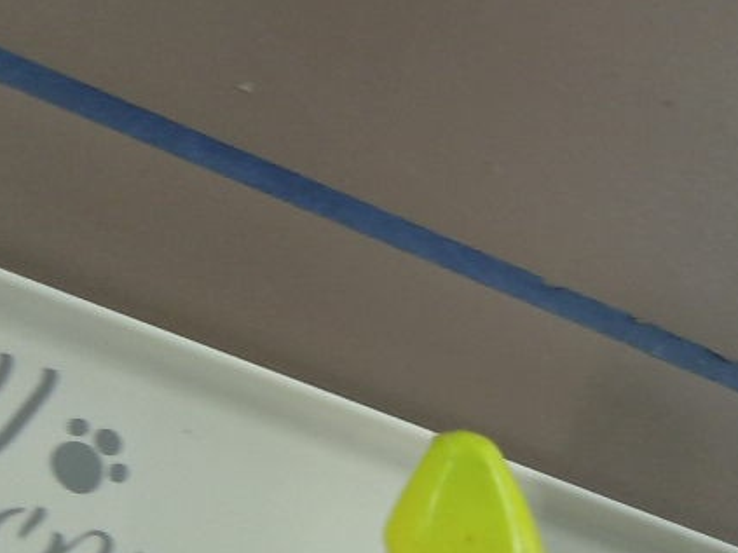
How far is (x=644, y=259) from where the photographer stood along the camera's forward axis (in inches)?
10.48

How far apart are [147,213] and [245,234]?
2.8 centimetres

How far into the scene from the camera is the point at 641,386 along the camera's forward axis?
0.839 feet

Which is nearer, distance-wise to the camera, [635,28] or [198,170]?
[198,170]

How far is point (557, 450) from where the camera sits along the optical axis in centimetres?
24.5

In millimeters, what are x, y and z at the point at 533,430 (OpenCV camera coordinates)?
(50, 47, 245)

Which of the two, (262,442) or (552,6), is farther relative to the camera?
(552,6)

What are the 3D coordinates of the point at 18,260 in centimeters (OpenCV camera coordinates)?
(-9.7, -0.4, 22.5)

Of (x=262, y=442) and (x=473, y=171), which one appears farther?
(x=473, y=171)

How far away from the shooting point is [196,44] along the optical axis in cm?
25.1

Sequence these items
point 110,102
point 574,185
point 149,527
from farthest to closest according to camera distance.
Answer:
point 574,185
point 110,102
point 149,527

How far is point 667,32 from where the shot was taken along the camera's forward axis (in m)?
0.29

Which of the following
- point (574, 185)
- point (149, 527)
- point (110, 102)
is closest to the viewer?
point (149, 527)

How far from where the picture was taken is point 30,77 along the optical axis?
0.24 m

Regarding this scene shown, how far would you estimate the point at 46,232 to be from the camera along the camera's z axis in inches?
9.01

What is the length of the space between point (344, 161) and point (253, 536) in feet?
0.38

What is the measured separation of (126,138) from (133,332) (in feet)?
0.19

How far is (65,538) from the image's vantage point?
209 millimetres

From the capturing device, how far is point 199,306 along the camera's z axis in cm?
23.3

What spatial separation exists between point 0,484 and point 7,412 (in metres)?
0.02

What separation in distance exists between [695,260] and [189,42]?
0.18 metres

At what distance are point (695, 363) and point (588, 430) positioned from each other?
0.04m

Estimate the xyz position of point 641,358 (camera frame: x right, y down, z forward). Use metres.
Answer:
(0.087, 0.026, 0.258)
